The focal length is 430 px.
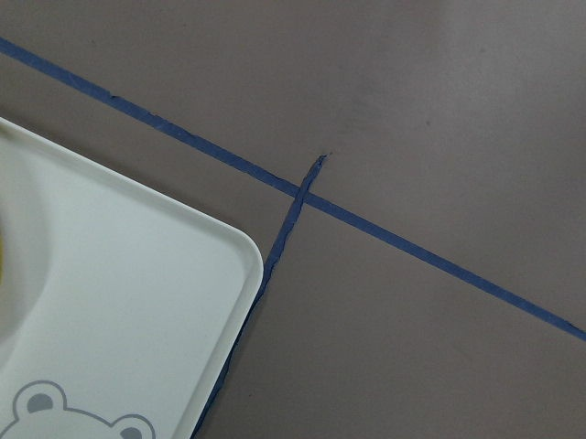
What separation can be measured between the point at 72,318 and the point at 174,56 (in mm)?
213

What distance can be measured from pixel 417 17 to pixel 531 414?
379mm

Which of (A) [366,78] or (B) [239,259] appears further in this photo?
(A) [366,78]

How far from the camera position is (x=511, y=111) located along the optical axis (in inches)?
15.82

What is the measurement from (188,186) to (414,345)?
0.23 metres

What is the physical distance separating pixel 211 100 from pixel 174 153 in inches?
2.07

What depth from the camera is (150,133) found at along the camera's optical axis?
0.33 metres

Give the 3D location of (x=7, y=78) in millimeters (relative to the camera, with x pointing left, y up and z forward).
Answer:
(208, 105, 308)

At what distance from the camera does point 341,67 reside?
1.200ft

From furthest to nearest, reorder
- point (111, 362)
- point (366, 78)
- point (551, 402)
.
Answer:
point (551, 402) > point (366, 78) > point (111, 362)

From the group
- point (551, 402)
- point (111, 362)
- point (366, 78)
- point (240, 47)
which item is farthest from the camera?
point (551, 402)

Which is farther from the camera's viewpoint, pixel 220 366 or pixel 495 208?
pixel 495 208

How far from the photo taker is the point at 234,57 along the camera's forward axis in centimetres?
34.6

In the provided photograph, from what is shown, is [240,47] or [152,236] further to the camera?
[240,47]

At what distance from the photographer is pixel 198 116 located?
33.7cm

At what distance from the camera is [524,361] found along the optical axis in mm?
393

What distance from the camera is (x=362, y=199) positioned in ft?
1.20

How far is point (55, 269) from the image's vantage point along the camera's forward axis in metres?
0.31

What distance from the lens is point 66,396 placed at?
0.30 m

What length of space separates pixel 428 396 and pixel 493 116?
26.2 cm

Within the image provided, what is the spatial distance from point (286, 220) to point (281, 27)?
0.16 meters

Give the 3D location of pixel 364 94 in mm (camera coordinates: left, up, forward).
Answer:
(-62, 111, 370)

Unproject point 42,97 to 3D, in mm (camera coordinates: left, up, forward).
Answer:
(185, 92, 313)
